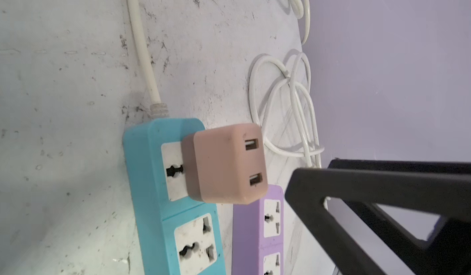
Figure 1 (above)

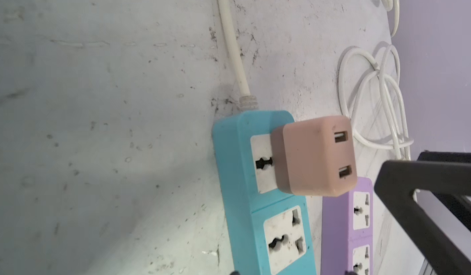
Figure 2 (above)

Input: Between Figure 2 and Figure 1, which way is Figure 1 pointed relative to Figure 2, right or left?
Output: Right
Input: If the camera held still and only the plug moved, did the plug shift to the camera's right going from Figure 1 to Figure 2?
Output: Yes
